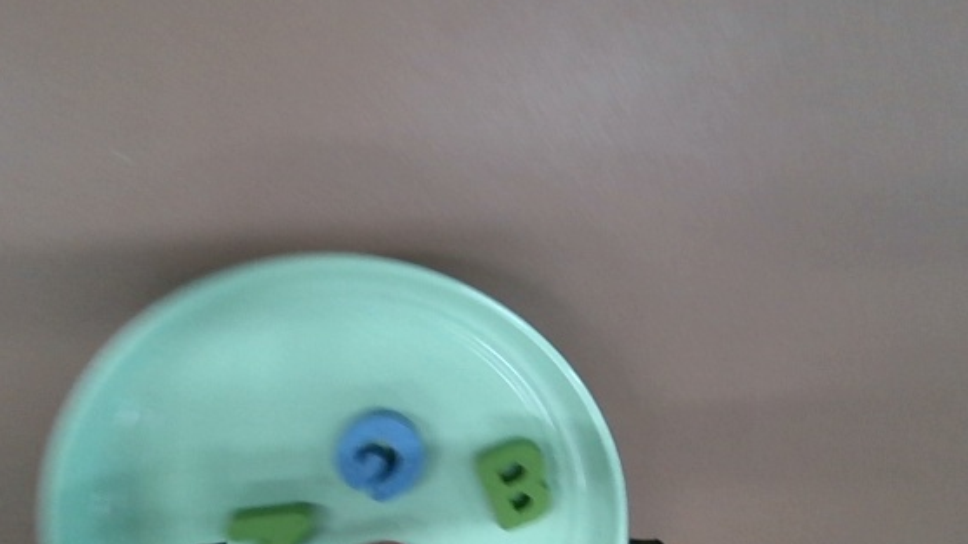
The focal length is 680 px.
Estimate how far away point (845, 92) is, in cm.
23.4
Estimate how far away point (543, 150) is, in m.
0.234
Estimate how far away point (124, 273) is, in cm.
23.6
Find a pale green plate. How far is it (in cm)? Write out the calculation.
Location: (212, 411)
Opposite edges: (42, 489), (623, 489)
Size in pixels = 623 - 42 = 581 px
Real size ≈ 19.4 cm
Depth = focal length * real size / size in pixels = 680 * 19.4 / 581 = 22.7 cm
